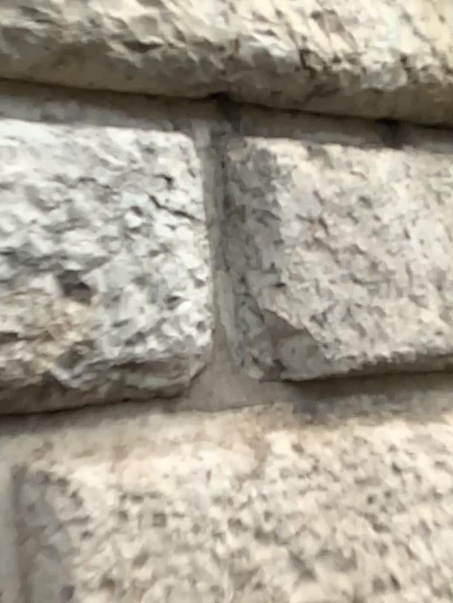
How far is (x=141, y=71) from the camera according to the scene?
56.6 inches

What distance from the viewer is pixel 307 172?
153 cm

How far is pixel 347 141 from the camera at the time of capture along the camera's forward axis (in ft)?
5.63

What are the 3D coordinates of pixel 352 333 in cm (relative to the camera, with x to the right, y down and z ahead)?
(18, 5, 156)

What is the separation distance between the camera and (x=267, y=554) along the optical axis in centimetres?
135

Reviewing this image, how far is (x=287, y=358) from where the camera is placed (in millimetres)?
1518

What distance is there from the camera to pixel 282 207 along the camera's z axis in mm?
1505

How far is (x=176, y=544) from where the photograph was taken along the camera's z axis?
128 cm

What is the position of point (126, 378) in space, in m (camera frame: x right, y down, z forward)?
(-0.13, 0.10, 1.35)

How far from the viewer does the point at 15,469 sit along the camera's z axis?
123cm

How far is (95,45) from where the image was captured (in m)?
1.38
